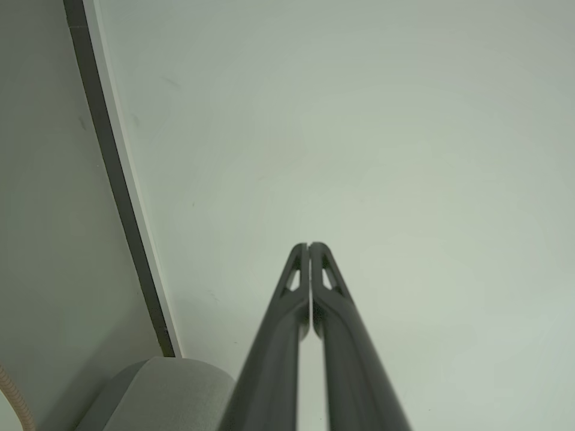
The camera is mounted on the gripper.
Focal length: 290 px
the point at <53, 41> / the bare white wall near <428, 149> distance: 78.1 centimetres
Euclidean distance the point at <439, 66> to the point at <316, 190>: 35.5 centimetres
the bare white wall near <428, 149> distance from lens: 62.9 centimetres
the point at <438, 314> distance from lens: 80.9 centimetres
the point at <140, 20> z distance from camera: 58.0 centimetres
